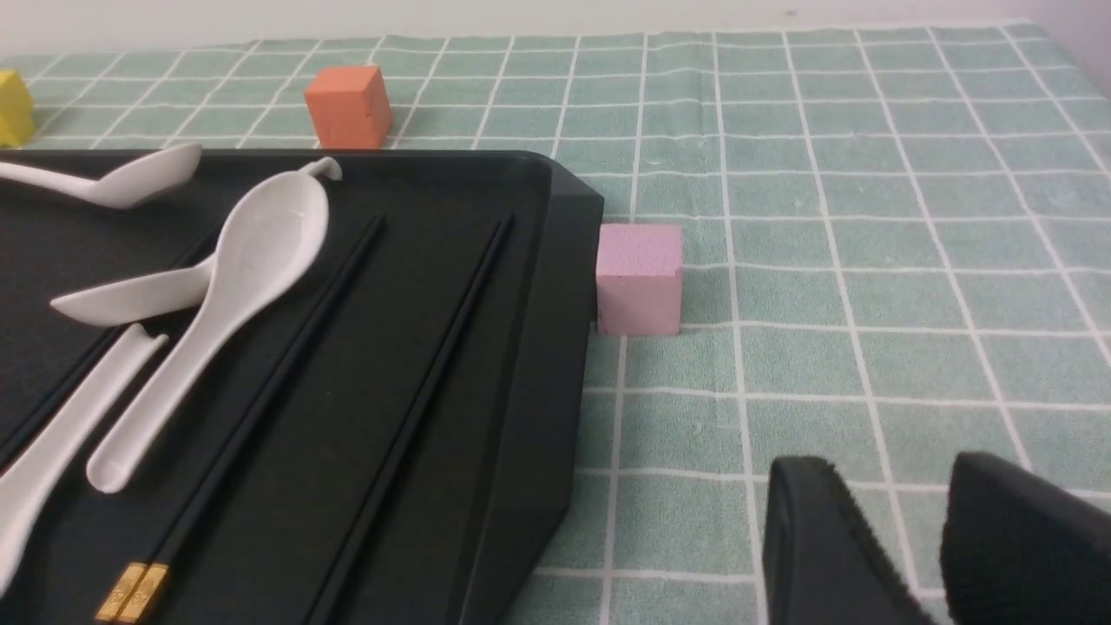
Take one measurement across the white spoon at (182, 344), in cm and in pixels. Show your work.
Physical span ≈ 15.7 cm
Endpoints: (104, 438), (318, 181)
Span in the image = √((318 - 104)² + (438 - 181)²) = 334 px
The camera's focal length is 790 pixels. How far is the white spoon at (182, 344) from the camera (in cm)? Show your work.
Depth = focal length × physical span / span in the image = 790 × 15.7 / 334 = 37.1 cm
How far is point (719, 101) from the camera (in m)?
0.495
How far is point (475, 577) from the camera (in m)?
0.236
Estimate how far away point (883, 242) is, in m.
0.375
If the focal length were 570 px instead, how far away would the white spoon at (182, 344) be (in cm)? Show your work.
Depth = focal length × physical span / span in the image = 570 × 15.7 / 334 = 26.8 cm
